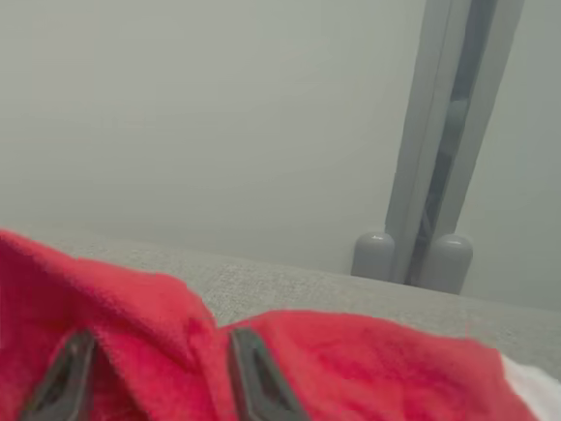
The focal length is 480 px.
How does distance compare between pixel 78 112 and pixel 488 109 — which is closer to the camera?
pixel 488 109

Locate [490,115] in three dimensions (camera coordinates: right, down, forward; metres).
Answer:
(0.180, -0.080, 0.503)

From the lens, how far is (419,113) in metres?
0.507

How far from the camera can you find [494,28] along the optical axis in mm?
472

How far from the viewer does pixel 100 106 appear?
56.5 cm

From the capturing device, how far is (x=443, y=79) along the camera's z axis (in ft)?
1.620

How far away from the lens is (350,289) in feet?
0.882

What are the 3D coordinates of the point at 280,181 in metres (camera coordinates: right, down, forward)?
(-0.002, -0.032, 0.561)

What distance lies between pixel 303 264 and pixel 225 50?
0.831 ft

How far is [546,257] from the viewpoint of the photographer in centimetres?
54.7

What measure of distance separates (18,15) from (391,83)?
1.347 ft

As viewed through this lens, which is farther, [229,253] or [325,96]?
[229,253]

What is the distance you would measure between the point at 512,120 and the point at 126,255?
0.373 m

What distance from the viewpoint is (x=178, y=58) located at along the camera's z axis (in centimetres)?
52.3

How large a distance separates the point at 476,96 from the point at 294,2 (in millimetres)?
181

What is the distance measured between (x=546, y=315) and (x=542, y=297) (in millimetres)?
338

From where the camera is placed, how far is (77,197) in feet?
2.077

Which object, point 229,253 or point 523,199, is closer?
point 523,199

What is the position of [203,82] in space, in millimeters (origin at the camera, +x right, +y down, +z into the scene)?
(-83, -134, 529)

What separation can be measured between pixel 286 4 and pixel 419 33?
117 mm

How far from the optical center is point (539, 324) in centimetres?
25.2
